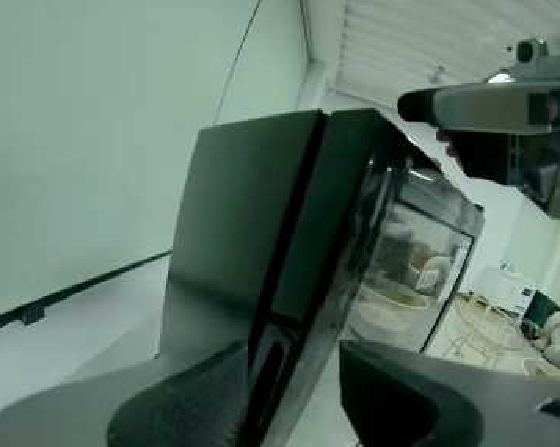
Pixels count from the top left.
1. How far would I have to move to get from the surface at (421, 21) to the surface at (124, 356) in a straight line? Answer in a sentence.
Measured in 3D, the distance from the surface at (421, 21) to the surface at (124, 356) is 318.3 centimeters.
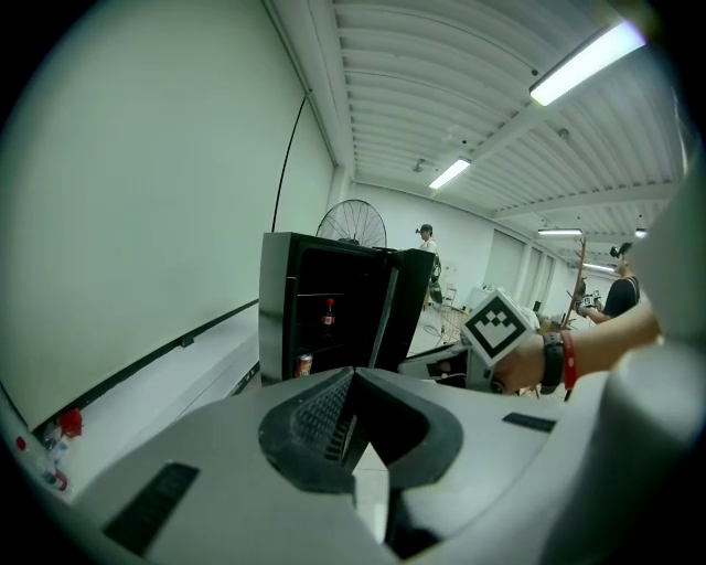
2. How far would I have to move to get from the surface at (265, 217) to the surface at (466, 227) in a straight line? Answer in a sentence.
Measured in 3D, the distance from the surface at (265, 217) to the surface at (466, 227) is 450.8 centimeters.
